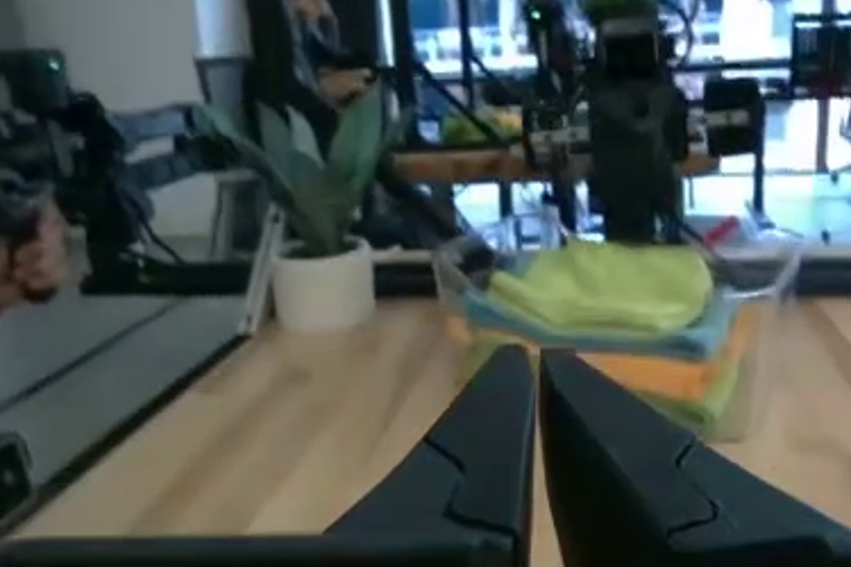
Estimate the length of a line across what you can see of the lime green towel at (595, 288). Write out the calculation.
Real size: about 16.1 cm
Edges: (491, 288), (711, 288)
Size in pixels = 711 - 491 = 220 px
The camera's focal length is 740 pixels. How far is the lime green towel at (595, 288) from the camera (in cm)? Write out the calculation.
Distance = focal length * real size / size in pixels = 740 * 16.1 / 220 = 54.2 cm
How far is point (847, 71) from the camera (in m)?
3.90
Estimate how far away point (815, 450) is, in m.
0.46
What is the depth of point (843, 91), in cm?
391.4
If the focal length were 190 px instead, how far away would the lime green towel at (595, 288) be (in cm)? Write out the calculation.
Distance = focal length * real size / size in pixels = 190 * 16.1 / 220 = 13.9 cm
